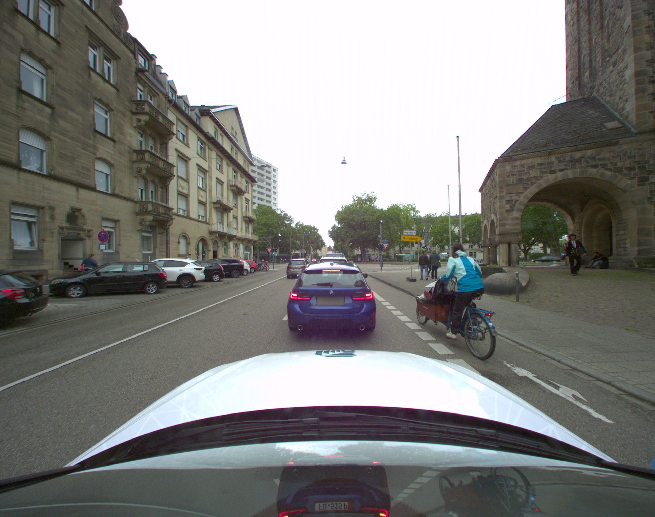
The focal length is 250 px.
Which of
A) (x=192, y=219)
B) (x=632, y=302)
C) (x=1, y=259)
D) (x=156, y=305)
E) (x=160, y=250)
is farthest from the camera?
(x=192, y=219)

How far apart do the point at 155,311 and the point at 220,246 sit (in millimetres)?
25156

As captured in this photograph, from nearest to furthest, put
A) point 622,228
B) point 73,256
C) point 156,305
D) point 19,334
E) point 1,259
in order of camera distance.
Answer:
point 19,334 → point 156,305 → point 1,259 → point 622,228 → point 73,256

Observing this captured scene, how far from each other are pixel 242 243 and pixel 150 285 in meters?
28.1

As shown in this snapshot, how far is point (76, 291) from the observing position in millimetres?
9928

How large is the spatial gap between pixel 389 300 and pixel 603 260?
14.2m

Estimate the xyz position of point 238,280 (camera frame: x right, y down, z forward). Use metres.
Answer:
(-7.57, 1.84, 19.74)

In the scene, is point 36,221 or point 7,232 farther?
point 36,221

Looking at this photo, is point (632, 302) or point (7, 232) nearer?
point (632, 302)

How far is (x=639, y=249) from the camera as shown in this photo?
11.6 metres

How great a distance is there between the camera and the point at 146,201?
697 inches

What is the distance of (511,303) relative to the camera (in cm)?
734

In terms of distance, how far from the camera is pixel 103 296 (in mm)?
10600

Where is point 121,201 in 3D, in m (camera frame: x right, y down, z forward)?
(-14.27, -3.76, 16.64)

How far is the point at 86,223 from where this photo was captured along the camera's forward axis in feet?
46.7

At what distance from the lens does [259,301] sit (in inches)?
355

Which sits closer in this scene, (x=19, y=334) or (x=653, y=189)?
(x=19, y=334)

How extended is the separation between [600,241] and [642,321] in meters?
14.7

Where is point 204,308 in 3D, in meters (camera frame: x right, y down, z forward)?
(-4.18, 1.65, 8.04)

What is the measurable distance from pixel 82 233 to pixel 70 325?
11.4 m

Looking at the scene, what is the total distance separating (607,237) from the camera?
49.6ft

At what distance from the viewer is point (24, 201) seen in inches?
448

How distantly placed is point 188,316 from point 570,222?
78.8 feet
